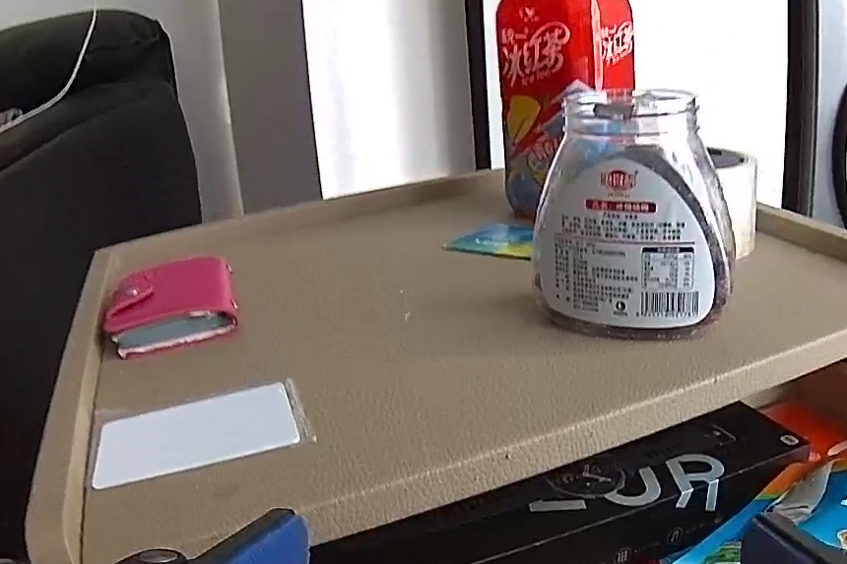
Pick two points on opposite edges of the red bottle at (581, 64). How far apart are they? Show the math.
Actual size ~ 9.5 cm
Edges: (497, 71), (634, 61)
Apparent size = sqrt((634 - 497)**2 + (71 - 61)**2) = 137 px
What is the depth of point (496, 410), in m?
0.284
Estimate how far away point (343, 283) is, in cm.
42.7
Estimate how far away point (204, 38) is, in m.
1.491
